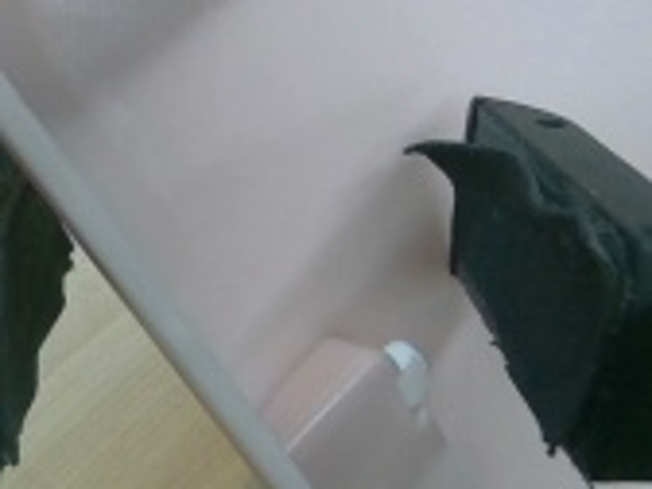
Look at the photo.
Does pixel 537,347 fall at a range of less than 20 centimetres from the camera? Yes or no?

Yes

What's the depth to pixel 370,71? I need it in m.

Its depth is about 0.118 metres.

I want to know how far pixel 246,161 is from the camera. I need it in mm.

The depth is 107 millimetres.

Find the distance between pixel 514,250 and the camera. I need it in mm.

96 millimetres or so.

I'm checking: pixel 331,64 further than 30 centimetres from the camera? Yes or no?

No

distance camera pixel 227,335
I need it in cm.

About 10.5 centimetres.

